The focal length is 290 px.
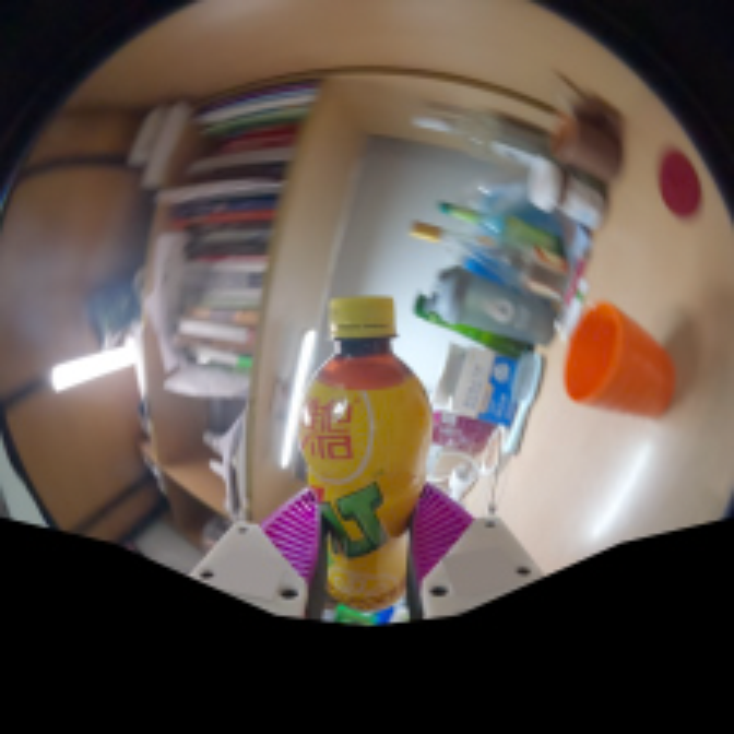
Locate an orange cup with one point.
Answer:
[614, 358]

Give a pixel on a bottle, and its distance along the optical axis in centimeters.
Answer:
(362,460), 9.2 centimeters

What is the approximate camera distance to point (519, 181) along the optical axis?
0.371 metres

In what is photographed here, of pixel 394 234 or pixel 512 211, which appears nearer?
pixel 512 211

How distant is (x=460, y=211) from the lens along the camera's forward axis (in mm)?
426

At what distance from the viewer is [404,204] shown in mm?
668

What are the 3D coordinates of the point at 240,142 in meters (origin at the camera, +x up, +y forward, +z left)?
(0.448, 0.392, 0.257)

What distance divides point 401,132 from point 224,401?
97.4 cm

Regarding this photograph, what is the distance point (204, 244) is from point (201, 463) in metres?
0.641

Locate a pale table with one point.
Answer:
(607, 493)

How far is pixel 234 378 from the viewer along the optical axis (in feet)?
1.755

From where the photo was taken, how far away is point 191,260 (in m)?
0.481

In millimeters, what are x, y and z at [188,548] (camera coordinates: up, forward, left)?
(-693, 735, 682)

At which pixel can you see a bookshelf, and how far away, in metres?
[231,231], 0.447 metres

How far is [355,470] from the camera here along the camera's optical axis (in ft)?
0.304

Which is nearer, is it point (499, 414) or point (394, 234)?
point (499, 414)

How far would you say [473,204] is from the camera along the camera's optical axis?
421mm

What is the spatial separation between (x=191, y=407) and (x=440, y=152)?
3.412 feet

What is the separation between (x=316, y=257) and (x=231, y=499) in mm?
493

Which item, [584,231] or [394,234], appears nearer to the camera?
[584,231]

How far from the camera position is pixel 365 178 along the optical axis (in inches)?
26.41

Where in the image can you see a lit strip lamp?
(93, 368)
